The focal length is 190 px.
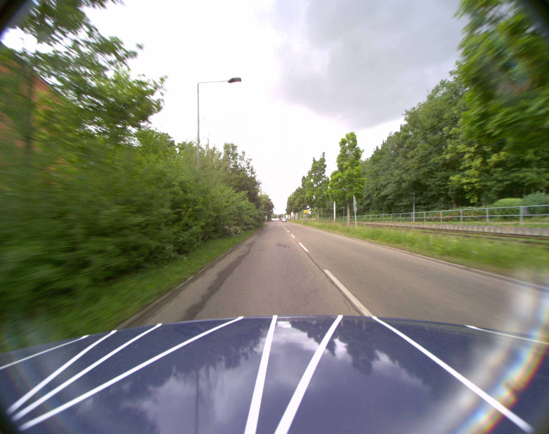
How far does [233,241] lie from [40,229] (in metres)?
8.06

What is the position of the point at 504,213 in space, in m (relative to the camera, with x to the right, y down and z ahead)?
(19.15, -0.43, 16.15)

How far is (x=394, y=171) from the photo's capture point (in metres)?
27.9

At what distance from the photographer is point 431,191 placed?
2605 centimetres

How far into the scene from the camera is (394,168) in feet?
92.4

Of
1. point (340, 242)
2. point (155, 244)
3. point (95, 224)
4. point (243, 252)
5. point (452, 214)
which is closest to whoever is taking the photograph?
point (95, 224)

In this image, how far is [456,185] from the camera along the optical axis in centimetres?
1963

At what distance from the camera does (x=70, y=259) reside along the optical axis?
2.94 meters

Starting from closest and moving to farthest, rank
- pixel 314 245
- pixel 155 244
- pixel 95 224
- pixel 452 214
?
pixel 95 224 < pixel 155 244 < pixel 314 245 < pixel 452 214

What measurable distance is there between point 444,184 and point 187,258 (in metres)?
27.4

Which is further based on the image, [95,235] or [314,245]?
[314,245]

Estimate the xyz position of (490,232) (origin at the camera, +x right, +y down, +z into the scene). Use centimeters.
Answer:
(1572, 101, 1407)

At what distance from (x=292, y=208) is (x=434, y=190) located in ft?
146

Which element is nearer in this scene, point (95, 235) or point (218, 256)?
point (95, 235)

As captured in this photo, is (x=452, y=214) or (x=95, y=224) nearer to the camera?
(x=95, y=224)

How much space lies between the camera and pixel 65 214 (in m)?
3.36

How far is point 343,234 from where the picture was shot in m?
15.7

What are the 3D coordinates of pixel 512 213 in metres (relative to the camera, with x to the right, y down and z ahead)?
(19.25, -0.43, 15.65)

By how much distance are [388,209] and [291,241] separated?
1209 inches

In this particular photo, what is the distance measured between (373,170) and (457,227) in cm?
1853

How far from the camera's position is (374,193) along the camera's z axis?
3577 cm

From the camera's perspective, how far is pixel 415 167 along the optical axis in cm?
2338

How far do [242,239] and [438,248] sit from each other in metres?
9.73
